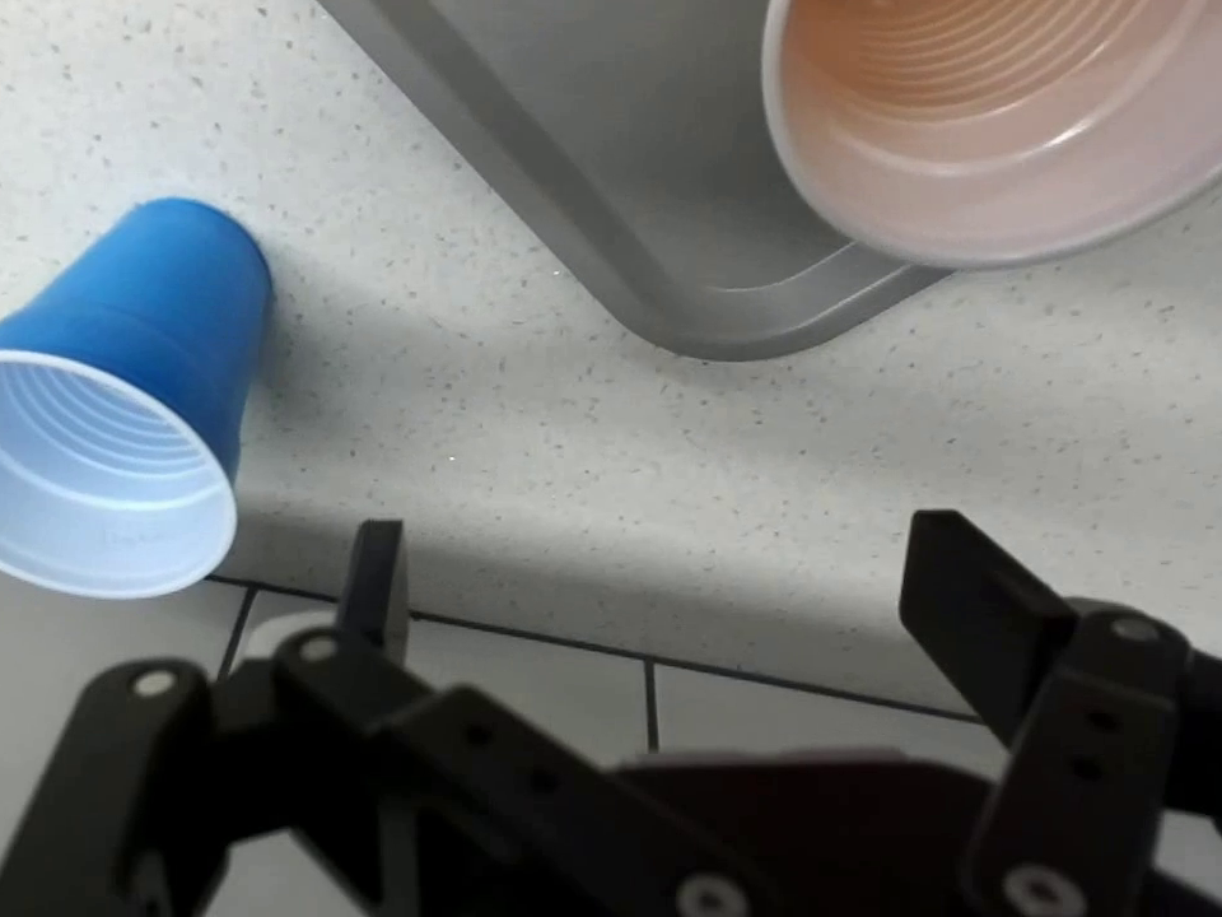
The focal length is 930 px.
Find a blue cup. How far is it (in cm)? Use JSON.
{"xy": [68, 428], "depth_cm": 30.6}
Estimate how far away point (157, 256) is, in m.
0.288
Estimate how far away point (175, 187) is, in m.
0.322
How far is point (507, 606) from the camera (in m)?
0.458
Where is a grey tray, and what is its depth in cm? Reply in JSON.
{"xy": [588, 97], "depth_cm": 28.6}
